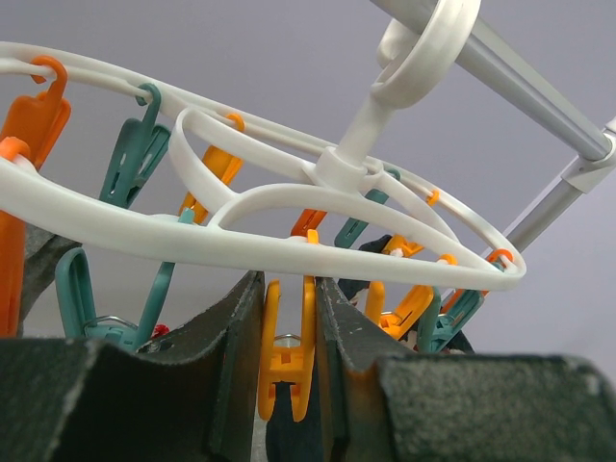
From where the picture was taken, pixel [84, 220] is about 90 mm away.
From where the picture was taken, pixel [158, 48] is about 387 mm away.
From where the picture was taken, pixel [317, 195] is about 173 mm away.
From where the picture was taken, pixel [46, 210] is about 89 mm away.
